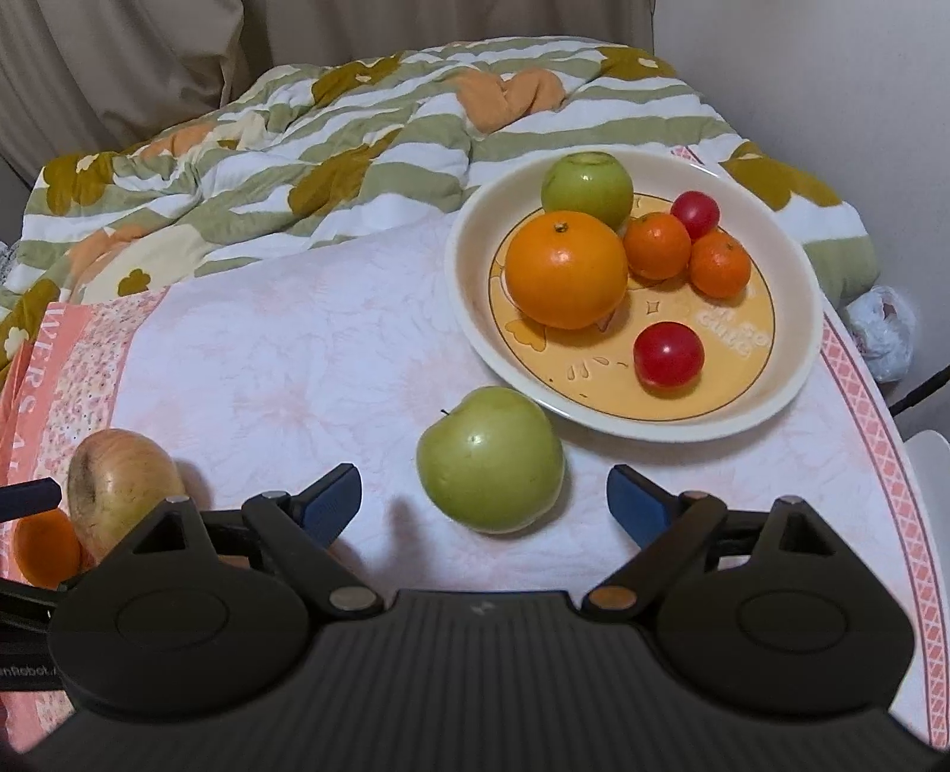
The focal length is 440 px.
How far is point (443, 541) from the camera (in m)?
0.176
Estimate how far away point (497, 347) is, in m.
0.195
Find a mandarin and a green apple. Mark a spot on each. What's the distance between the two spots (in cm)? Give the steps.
Mandarin: at (565, 263), depth ≈ 18.5 cm
Green apple: at (490, 465), depth ≈ 14.7 cm
Gap across the image ≈ 8.4 cm
Depth gap = 18.5 − 14.7 = 3.8 cm
Straight-line distance = √(gap across the image² + depth gap²) = √(8.4² + 3.8²) = 9.2 cm
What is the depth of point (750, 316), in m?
0.211
